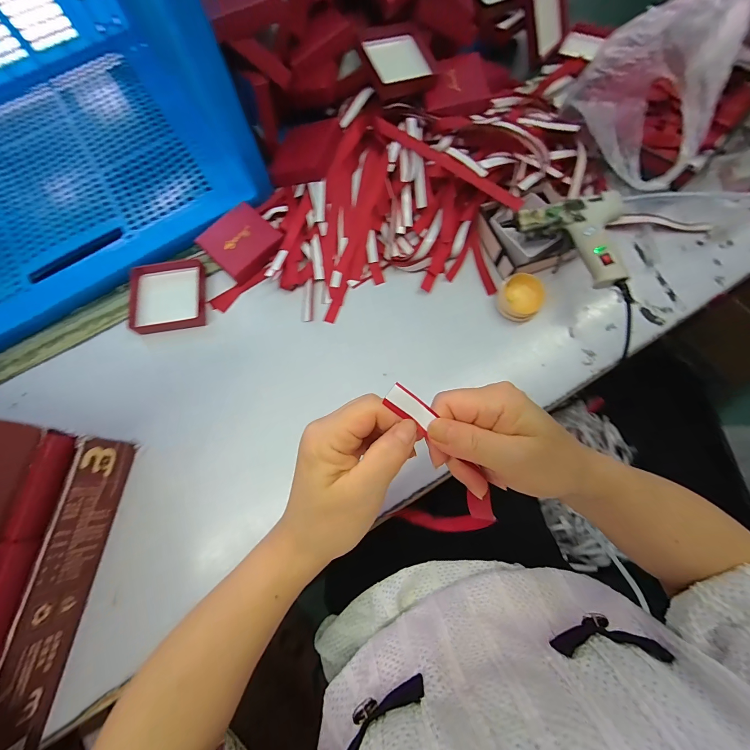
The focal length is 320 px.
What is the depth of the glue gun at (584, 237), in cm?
38.5
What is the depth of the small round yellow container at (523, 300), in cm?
40.2
